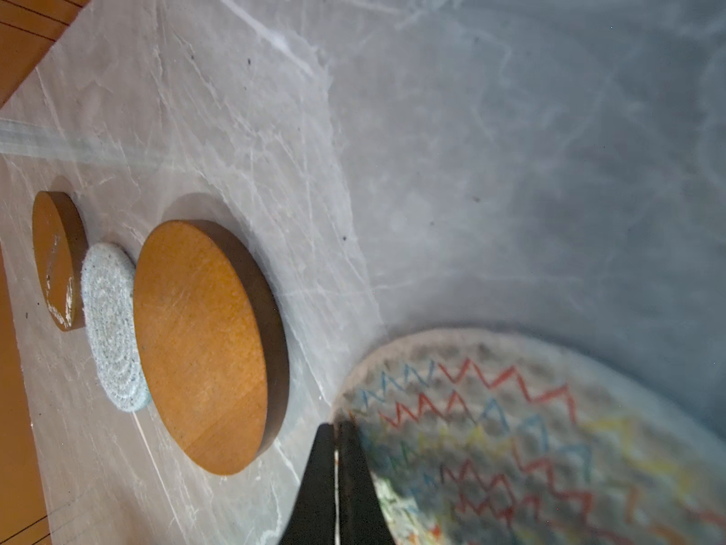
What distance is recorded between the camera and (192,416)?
14.1 cm

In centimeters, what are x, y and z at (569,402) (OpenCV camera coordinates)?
(4.2, 2.5, 6.7)

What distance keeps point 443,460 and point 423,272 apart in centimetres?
4.6

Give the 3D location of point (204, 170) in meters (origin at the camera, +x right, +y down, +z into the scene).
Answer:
(-0.070, -0.042, 0.129)

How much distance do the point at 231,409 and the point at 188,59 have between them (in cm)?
14.0

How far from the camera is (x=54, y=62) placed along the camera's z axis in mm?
207

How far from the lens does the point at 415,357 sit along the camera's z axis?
3.23 inches

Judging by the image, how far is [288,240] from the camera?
0.108 meters

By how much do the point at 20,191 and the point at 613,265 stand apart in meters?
0.496

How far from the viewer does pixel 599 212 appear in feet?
0.210

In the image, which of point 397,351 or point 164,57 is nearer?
point 397,351

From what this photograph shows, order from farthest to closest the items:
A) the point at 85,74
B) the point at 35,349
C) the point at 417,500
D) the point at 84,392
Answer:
the point at 35,349 > the point at 84,392 > the point at 85,74 > the point at 417,500

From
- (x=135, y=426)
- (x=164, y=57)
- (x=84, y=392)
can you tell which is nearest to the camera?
(x=164, y=57)

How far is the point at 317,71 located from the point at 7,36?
35.4 cm

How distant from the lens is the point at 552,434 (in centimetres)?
6.9

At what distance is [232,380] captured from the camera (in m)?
0.119

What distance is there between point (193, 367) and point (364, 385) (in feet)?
0.290

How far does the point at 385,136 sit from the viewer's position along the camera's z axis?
0.084m

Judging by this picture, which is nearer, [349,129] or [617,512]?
[617,512]

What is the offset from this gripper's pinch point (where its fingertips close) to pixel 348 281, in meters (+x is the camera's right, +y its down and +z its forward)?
(0.003, -0.045, 0.002)

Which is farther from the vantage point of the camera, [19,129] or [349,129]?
[19,129]

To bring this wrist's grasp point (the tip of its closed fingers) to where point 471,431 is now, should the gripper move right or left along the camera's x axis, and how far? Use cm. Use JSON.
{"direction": "right", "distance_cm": 3.4}

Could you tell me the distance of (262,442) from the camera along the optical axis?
0.116 meters

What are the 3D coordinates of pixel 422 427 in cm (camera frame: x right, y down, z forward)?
(1.5, 3.8, 8.4)

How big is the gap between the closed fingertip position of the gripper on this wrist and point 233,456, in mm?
61

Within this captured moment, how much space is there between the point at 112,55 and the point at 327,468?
0.224 metres

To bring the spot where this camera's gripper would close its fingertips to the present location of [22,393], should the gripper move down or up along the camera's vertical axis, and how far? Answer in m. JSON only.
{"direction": "down", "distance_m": 0.136}
